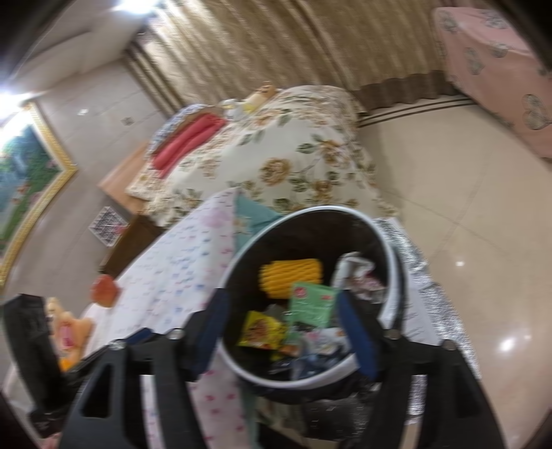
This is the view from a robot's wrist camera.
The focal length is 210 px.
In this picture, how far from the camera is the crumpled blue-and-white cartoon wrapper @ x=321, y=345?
Roughly 19.8 centimeters
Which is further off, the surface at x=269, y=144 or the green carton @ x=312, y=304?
The surface at x=269, y=144
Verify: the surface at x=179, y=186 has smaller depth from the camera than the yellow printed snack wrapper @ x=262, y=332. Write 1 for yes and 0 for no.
0
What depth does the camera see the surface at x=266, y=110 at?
Roughly 87.5 centimeters
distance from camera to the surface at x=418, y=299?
Roughly 32.8 centimeters
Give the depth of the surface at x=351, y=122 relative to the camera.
Roughly 108.9 centimeters
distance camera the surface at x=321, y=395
Roughly 14.2 centimeters
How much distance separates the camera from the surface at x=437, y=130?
Roughly 93.1 centimeters
